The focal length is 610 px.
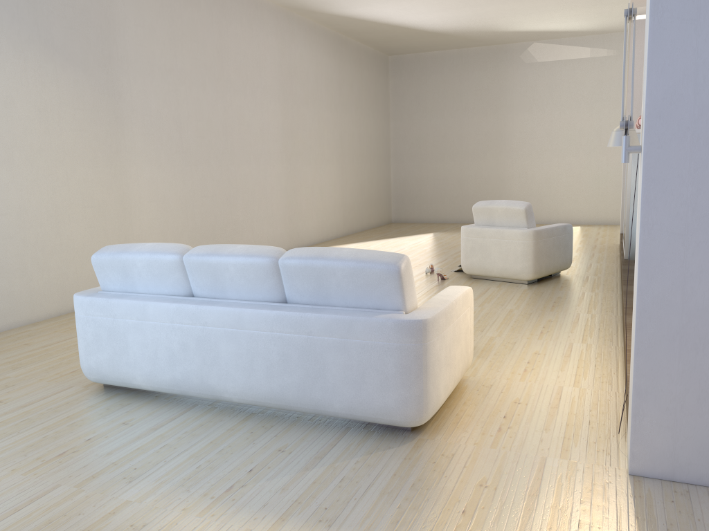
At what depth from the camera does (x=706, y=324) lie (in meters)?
2.25

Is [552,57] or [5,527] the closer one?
[5,527]

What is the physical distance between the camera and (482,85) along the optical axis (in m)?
12.5

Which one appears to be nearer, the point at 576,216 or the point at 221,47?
the point at 221,47

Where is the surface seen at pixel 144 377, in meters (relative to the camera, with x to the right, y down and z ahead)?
(-1.15, 0.62, 3.36)

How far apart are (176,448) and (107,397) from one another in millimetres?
889

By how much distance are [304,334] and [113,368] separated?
1.25 metres

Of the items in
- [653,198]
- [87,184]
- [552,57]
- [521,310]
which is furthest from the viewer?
[552,57]

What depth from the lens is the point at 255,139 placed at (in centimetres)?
840

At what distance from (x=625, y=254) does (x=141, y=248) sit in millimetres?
5303

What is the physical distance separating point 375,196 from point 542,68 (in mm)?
4104

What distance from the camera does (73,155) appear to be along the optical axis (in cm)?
560

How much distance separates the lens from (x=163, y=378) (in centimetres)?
331

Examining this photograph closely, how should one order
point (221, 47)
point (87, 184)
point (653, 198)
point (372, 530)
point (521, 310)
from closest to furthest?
point (372, 530), point (653, 198), point (521, 310), point (87, 184), point (221, 47)

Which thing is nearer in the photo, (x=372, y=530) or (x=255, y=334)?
(x=372, y=530)

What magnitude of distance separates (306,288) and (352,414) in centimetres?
64

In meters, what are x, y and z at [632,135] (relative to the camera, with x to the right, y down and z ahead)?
(1.39, -0.65, 3.06)

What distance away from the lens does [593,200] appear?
39.4 feet

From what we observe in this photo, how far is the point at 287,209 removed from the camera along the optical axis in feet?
30.5

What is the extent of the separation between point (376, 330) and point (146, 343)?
1342 millimetres

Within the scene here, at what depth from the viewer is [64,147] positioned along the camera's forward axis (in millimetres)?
5506

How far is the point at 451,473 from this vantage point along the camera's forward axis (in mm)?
2499

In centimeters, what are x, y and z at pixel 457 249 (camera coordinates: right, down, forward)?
(153, -24, 912)
